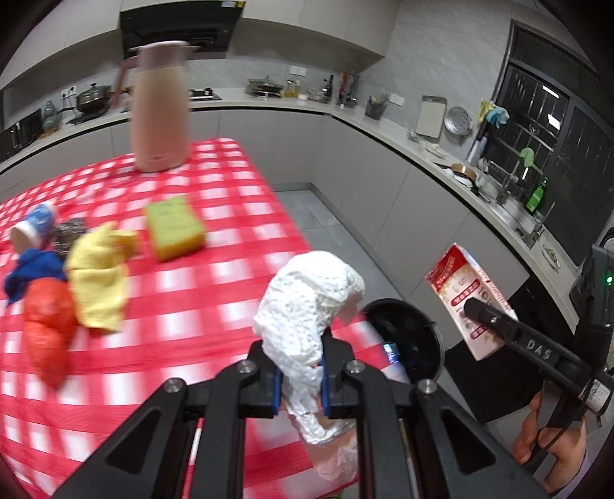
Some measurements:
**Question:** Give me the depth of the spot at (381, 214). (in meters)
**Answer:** 1.517 m

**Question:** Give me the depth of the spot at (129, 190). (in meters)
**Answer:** 0.325 m

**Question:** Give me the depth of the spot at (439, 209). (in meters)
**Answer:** 1.111 m

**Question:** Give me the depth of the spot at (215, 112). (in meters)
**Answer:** 1.345 m

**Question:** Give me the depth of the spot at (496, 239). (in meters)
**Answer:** 0.843 m

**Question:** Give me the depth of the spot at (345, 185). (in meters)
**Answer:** 1.777 m

